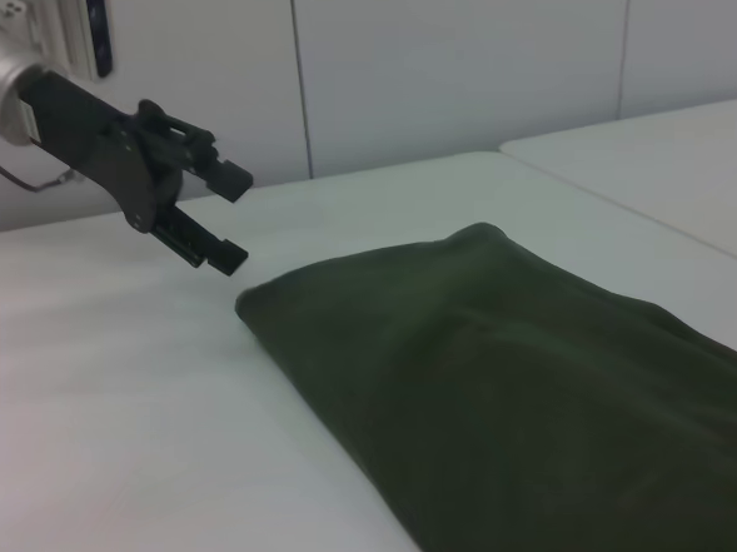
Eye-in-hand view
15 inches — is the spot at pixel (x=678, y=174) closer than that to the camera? No.
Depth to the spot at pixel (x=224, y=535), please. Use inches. ~12.9 inches.
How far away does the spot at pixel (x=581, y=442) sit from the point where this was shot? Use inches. ~14.4 inches.
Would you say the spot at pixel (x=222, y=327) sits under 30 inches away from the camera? Yes.
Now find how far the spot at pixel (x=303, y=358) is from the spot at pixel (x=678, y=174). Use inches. ~18.2 inches.
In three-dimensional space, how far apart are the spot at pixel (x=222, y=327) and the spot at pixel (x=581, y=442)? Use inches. ~9.7 inches.
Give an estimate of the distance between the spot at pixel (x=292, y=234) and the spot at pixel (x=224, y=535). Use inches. ~13.9 inches.
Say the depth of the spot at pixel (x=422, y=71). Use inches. ~32.4 inches.
